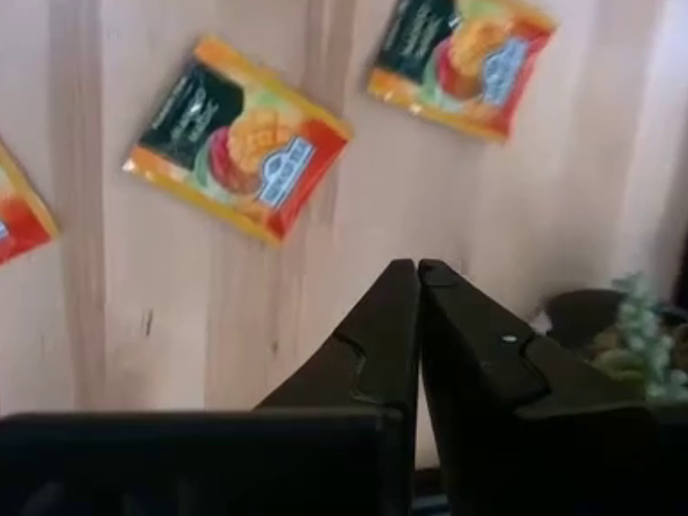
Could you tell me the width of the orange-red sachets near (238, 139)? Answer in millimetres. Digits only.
76
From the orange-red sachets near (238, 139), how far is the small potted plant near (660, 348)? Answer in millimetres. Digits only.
211
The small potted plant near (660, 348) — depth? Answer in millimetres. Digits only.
261
